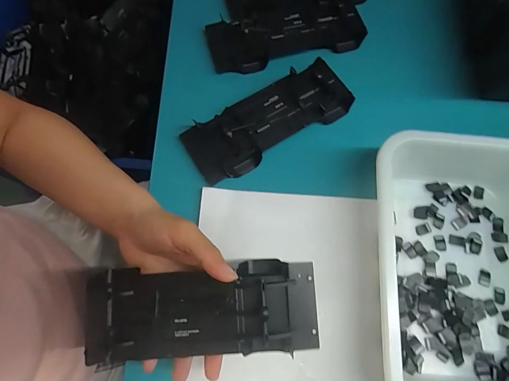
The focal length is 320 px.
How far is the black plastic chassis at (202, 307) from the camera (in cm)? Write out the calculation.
Edge pixels: (85, 319), (315, 302)
Actual size: about 19.5 cm
Size in pixels = sqrt((315 - 85)^2 + (319 - 302)^2) = 231 px
Depth = focal length * actual size / size in pixels = 320 * 19.5 / 231 = 27.0 cm
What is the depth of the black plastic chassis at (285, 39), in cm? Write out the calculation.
Edge pixels: (209, 54), (362, 20)
Actual size: about 19.9 cm
Size in pixels = sqrt((362 - 209)^2 + (54 - 20)^2) = 157 px
Depth = focal length * actual size / size in pixels = 320 * 19.9 / 157 = 40.6 cm
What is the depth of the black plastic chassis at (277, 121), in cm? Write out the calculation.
Edge pixels: (193, 164), (340, 80)
Actual size: about 19.3 cm
Size in pixels = sqrt((340 - 193)^2 + (164 - 80)^2) = 169 px
Depth = focal length * actual size / size in pixels = 320 * 19.3 / 169 = 36.5 cm
